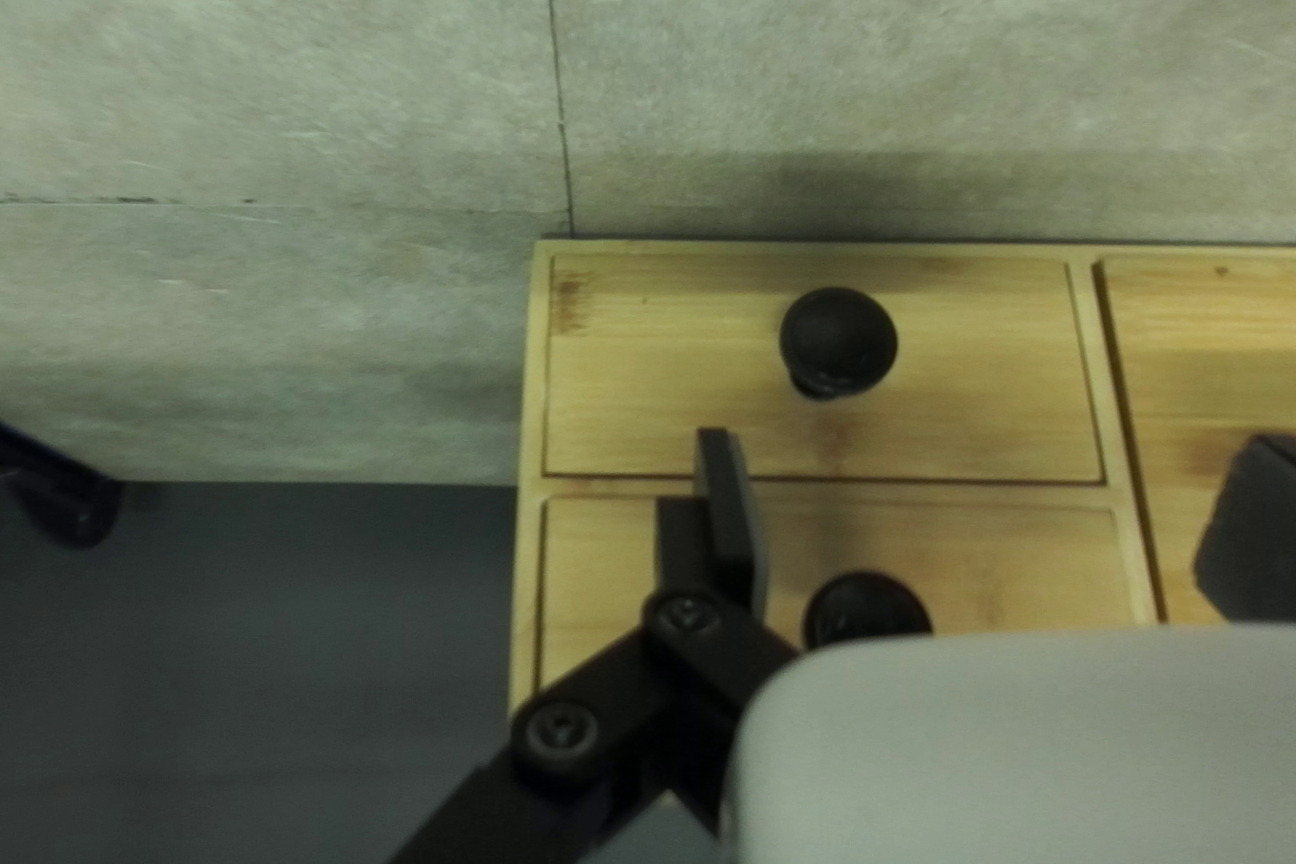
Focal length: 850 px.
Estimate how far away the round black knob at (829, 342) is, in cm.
22.2
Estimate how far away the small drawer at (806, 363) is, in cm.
24.1
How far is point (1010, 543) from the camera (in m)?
0.223
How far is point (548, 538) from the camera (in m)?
0.222
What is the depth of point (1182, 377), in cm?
24.1
